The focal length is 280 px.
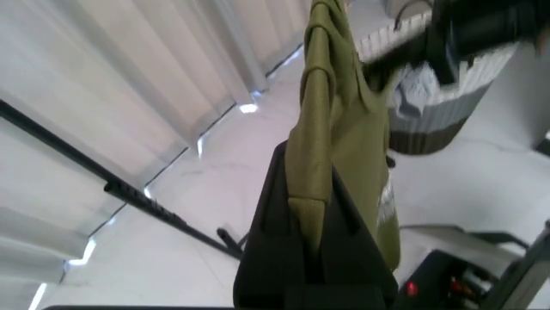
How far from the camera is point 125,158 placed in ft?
4.630

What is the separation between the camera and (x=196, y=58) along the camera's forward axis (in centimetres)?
138.6

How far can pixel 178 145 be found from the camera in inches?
62.40

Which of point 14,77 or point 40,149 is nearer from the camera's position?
point 14,77

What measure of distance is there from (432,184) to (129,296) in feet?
4.560

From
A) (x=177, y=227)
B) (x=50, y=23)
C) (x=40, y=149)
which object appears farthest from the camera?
(x=40, y=149)

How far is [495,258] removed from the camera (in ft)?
2.303

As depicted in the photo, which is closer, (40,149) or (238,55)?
(40,149)

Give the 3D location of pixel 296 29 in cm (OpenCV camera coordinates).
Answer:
(14.7, -78.0, 172.0)

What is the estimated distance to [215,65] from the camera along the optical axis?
1.456 m

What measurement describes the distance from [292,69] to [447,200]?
1.112 metres

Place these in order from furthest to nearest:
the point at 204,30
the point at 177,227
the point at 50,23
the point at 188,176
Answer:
the point at 188,176, the point at 204,30, the point at 50,23, the point at 177,227

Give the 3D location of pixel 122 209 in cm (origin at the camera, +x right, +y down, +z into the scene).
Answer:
(-82.5, 29.2, 152.7)

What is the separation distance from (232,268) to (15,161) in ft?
3.150

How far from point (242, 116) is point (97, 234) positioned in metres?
1.016

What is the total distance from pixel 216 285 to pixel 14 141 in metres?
0.948

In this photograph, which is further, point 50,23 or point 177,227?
point 50,23

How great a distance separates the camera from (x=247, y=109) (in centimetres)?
165.5

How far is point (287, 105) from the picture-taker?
157.9 centimetres

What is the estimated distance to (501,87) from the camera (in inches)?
48.70

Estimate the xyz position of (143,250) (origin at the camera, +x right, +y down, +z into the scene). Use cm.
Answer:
(-63.0, 45.7, 135.9)

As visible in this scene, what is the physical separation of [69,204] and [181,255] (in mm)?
612

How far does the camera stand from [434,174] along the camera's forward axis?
3.693ft
